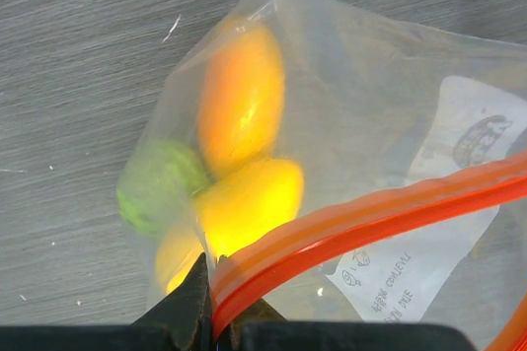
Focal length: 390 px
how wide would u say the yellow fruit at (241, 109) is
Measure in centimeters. The yellow fruit at (241, 109): about 6.8 centimeters.
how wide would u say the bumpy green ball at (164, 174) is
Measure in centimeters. The bumpy green ball at (164, 174): about 6.6 centimeters.
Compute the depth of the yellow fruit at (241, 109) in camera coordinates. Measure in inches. 11.9 inches.
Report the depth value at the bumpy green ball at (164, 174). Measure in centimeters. Looks like 33.4 centimeters.
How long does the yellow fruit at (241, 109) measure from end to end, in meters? Maybe 0.110 meters.
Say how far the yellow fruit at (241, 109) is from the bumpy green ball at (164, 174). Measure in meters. About 0.086 meters.
